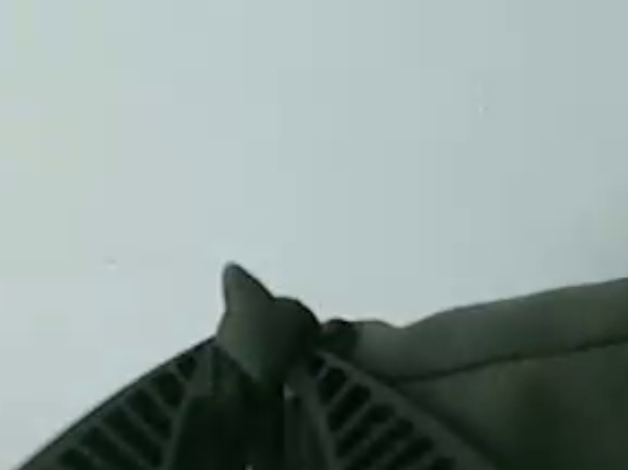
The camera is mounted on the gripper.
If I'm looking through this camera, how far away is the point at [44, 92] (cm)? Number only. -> 50.9
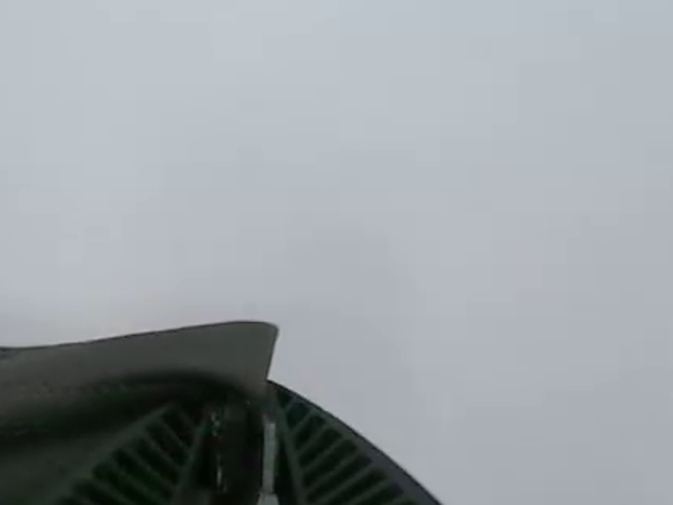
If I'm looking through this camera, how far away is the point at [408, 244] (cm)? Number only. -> 42.1
